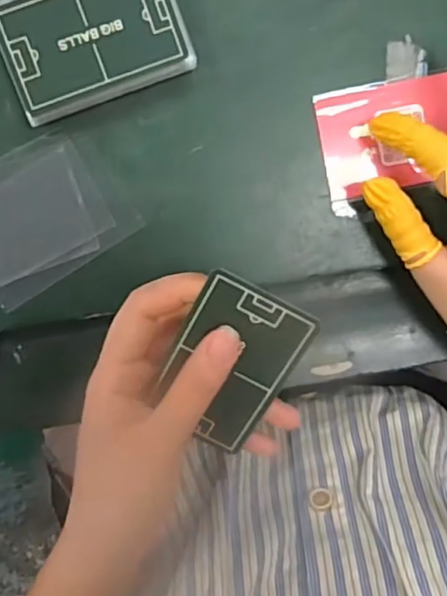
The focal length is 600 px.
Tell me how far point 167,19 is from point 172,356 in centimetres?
16.4

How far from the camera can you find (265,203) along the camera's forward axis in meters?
0.32

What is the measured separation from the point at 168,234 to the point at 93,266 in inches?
1.71

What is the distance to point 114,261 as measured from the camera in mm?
318

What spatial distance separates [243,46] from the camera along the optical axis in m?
0.31

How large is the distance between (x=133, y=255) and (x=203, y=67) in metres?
0.10

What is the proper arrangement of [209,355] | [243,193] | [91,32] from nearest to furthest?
[209,355]
[91,32]
[243,193]

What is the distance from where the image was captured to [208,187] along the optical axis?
319 mm

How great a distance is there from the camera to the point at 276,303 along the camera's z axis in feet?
0.85

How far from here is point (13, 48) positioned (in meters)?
0.29

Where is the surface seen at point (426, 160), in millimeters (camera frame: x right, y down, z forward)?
(96, -65, 282)

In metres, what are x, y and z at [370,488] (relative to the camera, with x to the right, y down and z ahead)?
(0.079, 0.102, 0.325)

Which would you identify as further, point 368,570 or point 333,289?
point 333,289

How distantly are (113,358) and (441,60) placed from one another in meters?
0.23

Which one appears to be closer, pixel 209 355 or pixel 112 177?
pixel 209 355

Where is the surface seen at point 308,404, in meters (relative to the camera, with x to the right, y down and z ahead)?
(0.054, 0.068, 0.384)

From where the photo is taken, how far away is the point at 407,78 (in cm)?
31.5

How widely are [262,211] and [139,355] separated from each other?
10.8 centimetres

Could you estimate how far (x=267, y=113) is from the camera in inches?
12.34

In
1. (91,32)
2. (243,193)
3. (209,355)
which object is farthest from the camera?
(243,193)

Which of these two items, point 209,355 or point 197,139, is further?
point 197,139

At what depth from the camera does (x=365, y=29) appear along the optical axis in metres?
0.31

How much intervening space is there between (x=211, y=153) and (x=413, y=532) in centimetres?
21.7
